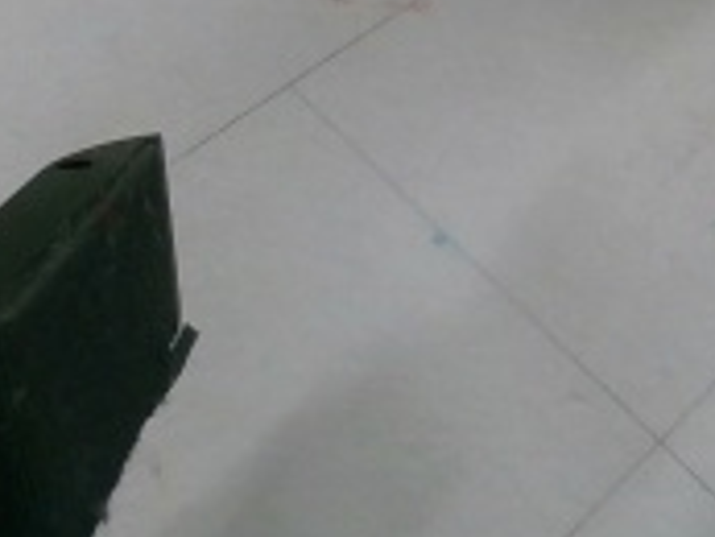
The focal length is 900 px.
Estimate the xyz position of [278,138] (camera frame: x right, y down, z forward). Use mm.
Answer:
(-14, -24, 166)

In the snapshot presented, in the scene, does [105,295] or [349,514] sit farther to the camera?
[349,514]

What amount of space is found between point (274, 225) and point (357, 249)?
15 mm

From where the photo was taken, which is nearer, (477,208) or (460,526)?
(460,526)

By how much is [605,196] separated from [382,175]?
4.1 centimetres

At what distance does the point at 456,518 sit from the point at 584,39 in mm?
99

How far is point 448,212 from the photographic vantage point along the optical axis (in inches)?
6.29

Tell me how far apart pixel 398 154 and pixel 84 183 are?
0.263 feet

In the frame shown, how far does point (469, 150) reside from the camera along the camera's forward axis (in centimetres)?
16.6

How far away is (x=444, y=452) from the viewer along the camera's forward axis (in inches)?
5.51

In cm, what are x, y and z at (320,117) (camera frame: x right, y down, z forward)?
(-0.7, -2.8, 16.9)

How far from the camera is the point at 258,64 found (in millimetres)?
174

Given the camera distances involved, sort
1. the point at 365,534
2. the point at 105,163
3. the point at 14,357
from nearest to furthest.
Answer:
1. the point at 14,357
2. the point at 105,163
3. the point at 365,534

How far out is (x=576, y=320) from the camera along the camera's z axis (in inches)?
5.92

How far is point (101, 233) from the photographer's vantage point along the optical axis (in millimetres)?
90

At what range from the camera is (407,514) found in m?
0.136

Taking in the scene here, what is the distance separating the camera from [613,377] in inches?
5.73

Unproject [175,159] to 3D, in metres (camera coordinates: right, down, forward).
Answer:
(-0.032, -0.020, 0.164)

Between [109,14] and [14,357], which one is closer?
[14,357]

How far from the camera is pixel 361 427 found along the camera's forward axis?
0.142m

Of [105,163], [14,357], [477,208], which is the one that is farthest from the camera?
[477,208]

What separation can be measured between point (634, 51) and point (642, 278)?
51 millimetres

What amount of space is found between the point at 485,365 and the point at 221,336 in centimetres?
4.4
